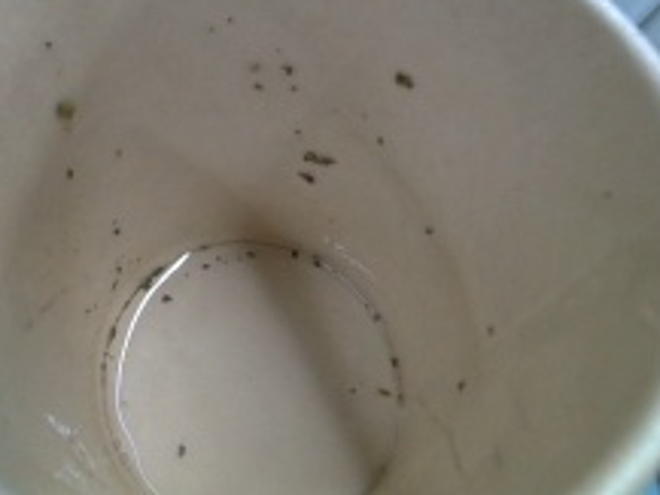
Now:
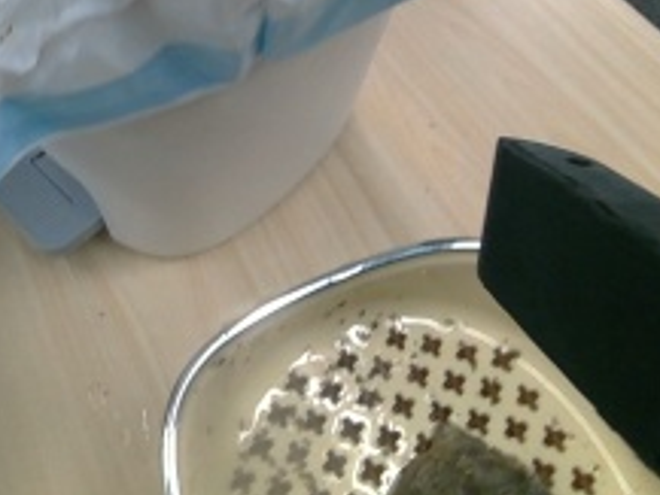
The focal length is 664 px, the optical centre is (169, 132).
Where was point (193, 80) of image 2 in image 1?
out of view
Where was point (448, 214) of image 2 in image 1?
out of view
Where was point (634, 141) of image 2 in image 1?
out of view
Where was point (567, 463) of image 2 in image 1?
out of view
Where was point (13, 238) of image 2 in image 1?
out of view
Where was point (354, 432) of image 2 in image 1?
out of view
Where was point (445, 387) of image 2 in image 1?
out of view
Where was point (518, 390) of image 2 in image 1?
out of view
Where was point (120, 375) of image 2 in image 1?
out of view
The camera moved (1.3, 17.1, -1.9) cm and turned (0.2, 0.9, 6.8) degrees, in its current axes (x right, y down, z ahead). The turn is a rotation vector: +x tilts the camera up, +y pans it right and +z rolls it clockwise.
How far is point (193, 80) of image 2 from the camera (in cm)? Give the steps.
Same point in image 1: out of view, so can't triangulate
Depth by eye ≈ 19.1 cm
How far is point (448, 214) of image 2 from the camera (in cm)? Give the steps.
Same point in image 1: out of view, so can't triangulate
Depth by eye ≈ 35.3 cm
